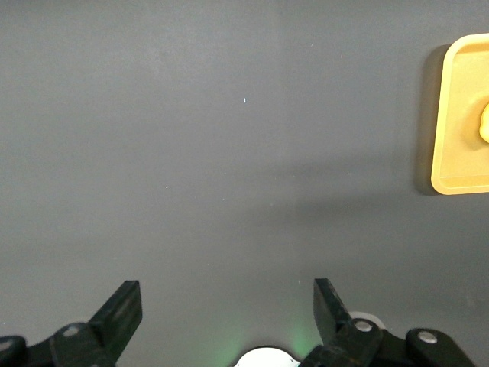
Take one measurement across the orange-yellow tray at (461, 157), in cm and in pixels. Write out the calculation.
Physical size ~ 26.0 cm
Edge pixels: (460, 38), (460, 193)
Size in pixels = 193 - 38 = 155 px
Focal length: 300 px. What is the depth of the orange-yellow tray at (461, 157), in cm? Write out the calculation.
Distance = focal length * physical size / size in pixels = 300 * 26.0 / 155 = 50.3 cm
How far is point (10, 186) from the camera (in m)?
0.575
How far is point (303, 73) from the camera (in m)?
0.505
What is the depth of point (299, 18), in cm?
48.1
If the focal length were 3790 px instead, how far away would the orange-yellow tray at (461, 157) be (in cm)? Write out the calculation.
Distance = focal length * physical size / size in pixels = 3790 * 26.0 / 155 = 635.7 cm
